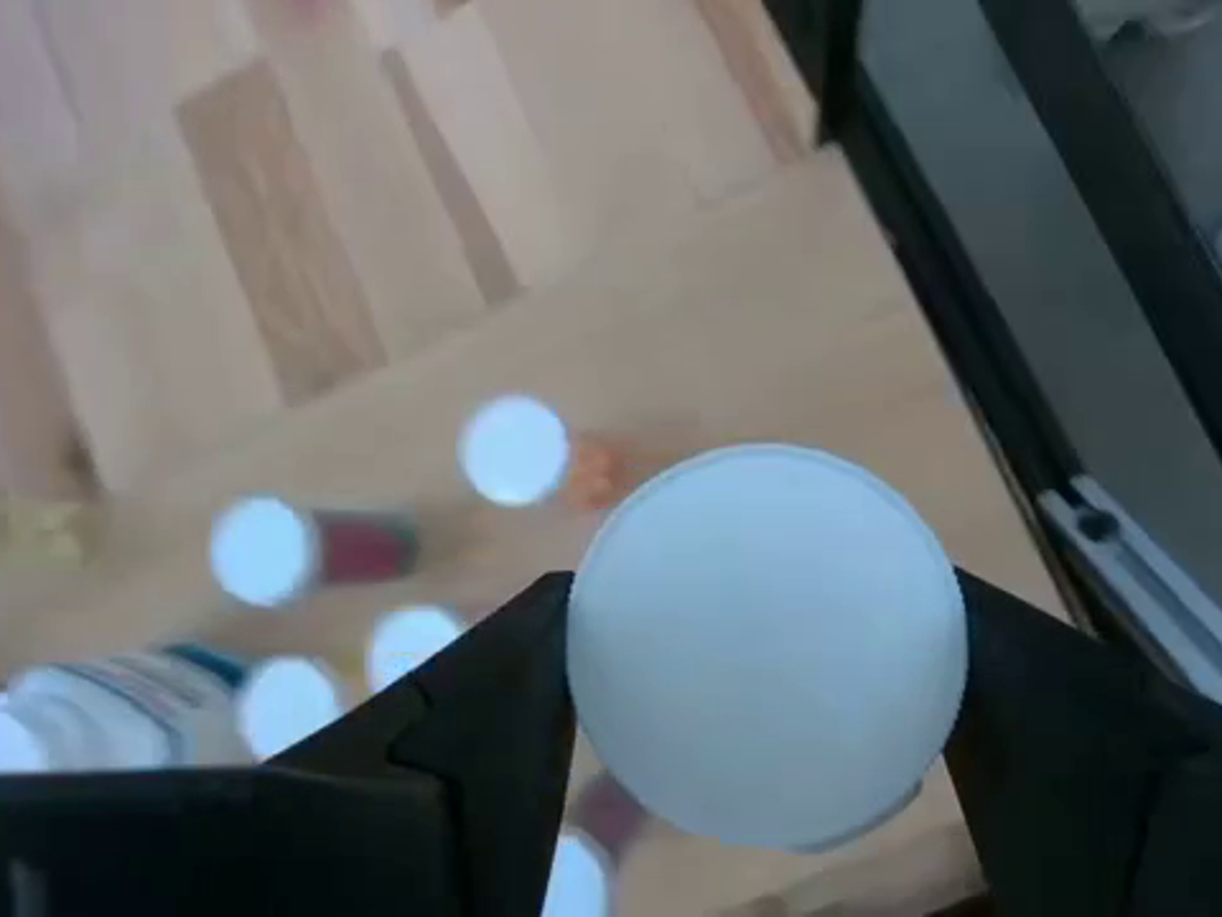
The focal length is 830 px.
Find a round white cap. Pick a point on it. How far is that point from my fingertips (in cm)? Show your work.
Where the fingertips would meet: at (744, 611), depth: about 11.0 cm
Round white cap: at (266, 536), depth: about 20.3 cm
Ahead = object depth - fingertip depth = 20.3 - 11.0 = 9.3 cm
Right of the fingertips: about -10.9 cm
Down from the fingertips: about -0.2 cm
Distance = sqrt(ahead^2 + right^2 + down^2) = sqrt(9.3^2 + (-10.9)^2 + (-0.2)^2) = 14.3 cm
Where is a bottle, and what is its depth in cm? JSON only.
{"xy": [131, 711], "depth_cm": 20.7}
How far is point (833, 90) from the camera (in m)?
0.298
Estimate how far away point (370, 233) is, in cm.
32.3
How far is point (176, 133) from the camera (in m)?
0.342
